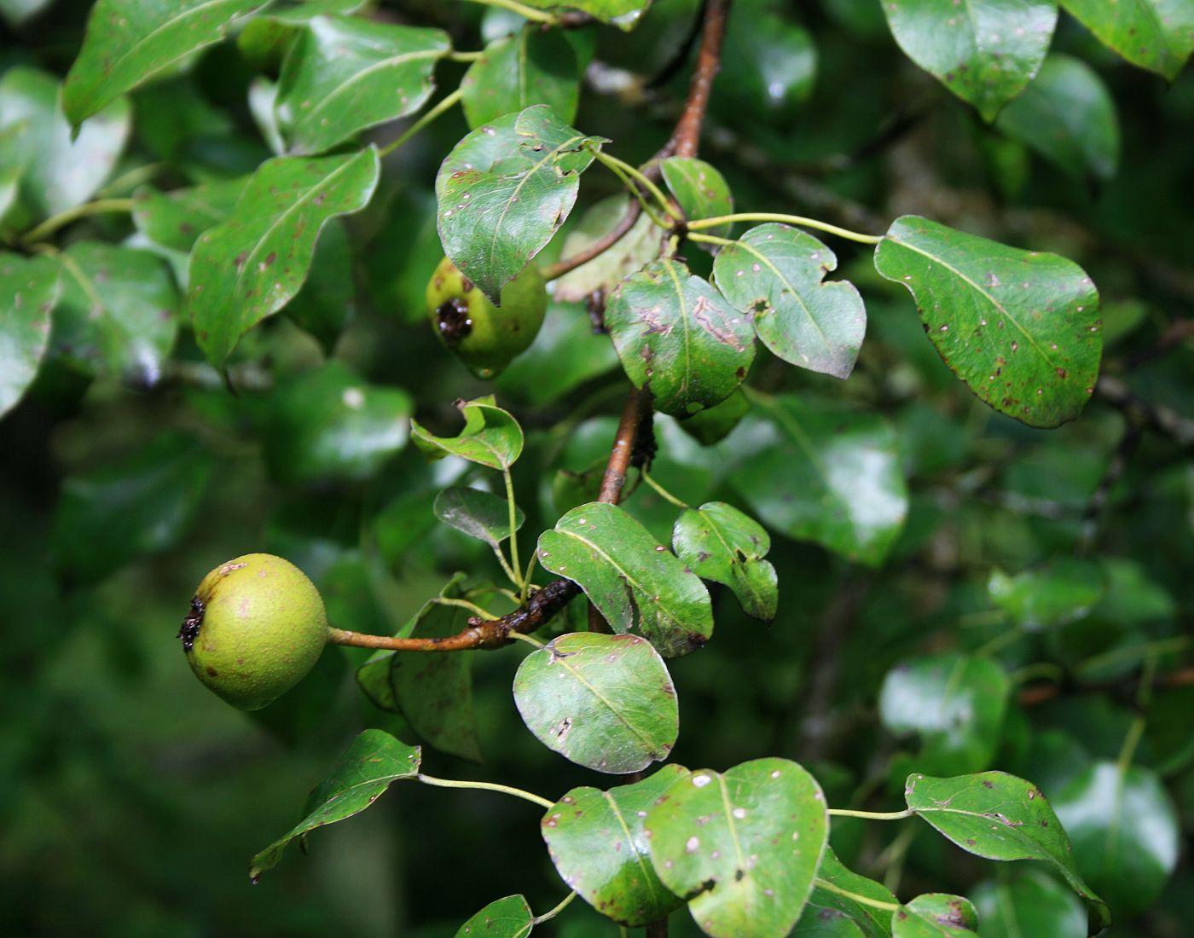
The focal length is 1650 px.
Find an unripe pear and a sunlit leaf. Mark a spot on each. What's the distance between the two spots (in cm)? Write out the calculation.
Unripe pear: at (254, 629), depth: about 34.5 cm
Sunlit leaf: at (1002, 317), depth: about 37.3 cm
Difference across the image: about 17.7 cm
Depth difference = 37.3 - 34.5 = 2.8 cm
Distance = sqrt(difference across the image^2 + depth difference^2) = sqrt(17.7^2 + 2.8^2) = 17.9 cm
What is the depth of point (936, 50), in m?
0.414
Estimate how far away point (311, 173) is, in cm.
42.3
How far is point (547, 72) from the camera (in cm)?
42.8
